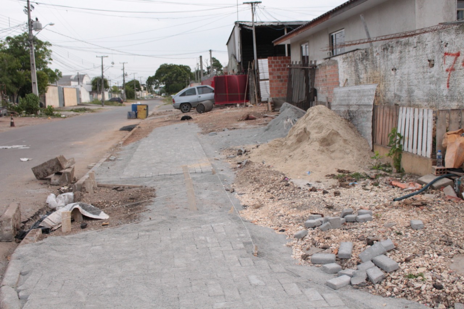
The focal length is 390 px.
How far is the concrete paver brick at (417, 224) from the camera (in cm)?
420.7
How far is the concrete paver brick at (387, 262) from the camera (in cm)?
352.9
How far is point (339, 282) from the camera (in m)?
3.43
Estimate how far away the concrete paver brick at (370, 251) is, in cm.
375.2
